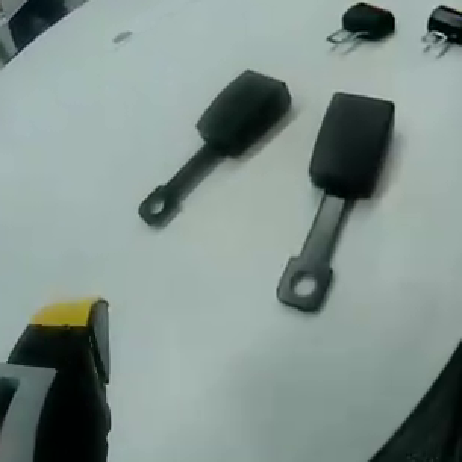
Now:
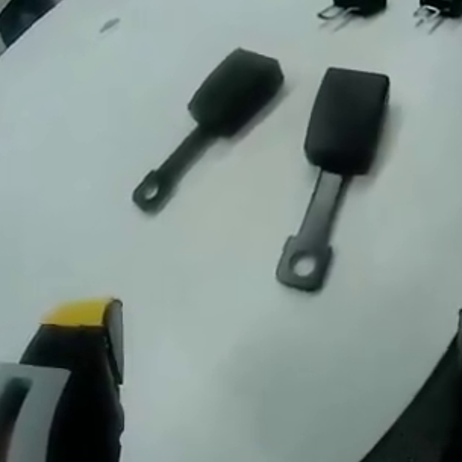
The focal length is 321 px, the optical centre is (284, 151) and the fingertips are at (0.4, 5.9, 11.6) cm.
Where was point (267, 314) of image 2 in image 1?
[265, 331]
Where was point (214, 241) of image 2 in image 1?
[217, 258]
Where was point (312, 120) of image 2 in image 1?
[318, 144]
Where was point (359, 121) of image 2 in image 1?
[364, 147]
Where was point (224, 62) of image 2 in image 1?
[233, 84]
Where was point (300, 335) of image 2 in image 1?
[298, 353]
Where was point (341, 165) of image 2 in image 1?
[344, 190]
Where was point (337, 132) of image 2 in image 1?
[341, 157]
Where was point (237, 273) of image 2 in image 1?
[238, 290]
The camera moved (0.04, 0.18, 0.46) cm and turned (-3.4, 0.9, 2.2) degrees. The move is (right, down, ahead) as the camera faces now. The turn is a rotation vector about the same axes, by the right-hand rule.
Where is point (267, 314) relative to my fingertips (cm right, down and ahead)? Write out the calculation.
Match in image 1: (265, 331)
Lens distortion: too large to triangulate
Depth by eye ≈ 16.4 cm
Right of the camera ≈ -1.0 cm
Down from the camera ≈ 9.2 cm
From the fingertips = (right, down, depth) - fingertips = (-1.0, 9.2, 16.4) - (0.4, 5.9, 11.6) = (-1.4, 3.3, 4.8) cm
Between the fingers? no
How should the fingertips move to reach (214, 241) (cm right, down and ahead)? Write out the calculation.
Match in image 1: (217, 258)
Lens distortion: small
With the camera's turn undone = (217, 258) rotated by (3.4, -0.9, -2.2) degrees = (217, 240)
Shift in x = 217 - 214 = 3 px, too small to triangulate
Depth by eye ≈ 19.5 cm
Right of the camera ≈ -4.5 cm
Down from the camera ≈ 5.7 cm
From the fingertips = (right, down, depth) - fingertips = (-4.5, 5.7, 19.5) - (0.4, 5.9, 11.6) = (-4.9, -0.2, 7.9) cm
Between the fingers? no
